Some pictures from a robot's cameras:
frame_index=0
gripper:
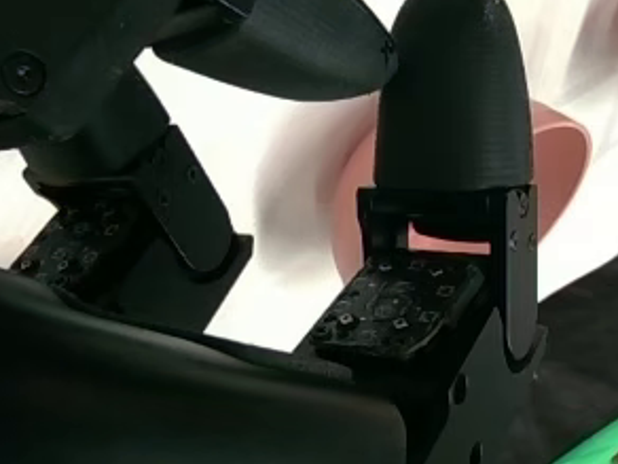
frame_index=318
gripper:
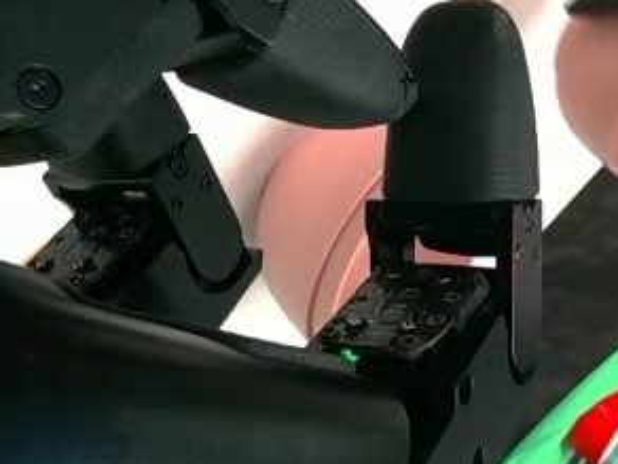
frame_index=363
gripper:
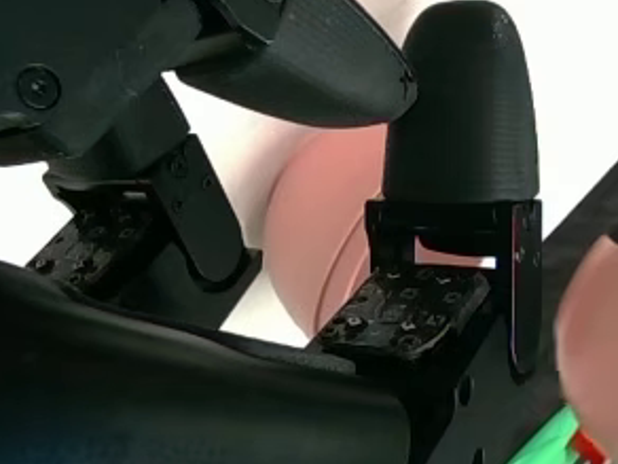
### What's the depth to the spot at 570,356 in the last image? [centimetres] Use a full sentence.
The depth at the spot at 570,356 in the last image is 31.9 cm.

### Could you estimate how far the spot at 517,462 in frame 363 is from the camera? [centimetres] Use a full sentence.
From where the picture was taken, the spot at 517,462 in frame 363 is about 89.5 cm away.

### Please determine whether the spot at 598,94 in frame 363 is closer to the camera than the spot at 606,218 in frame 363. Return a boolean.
true

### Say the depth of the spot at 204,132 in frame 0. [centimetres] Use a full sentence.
From where the picture was taken, the spot at 204,132 in frame 0 is about 28.2 cm away.

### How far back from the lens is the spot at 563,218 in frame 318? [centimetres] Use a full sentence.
The depth of the spot at 563,218 in frame 318 is 103.1 cm.

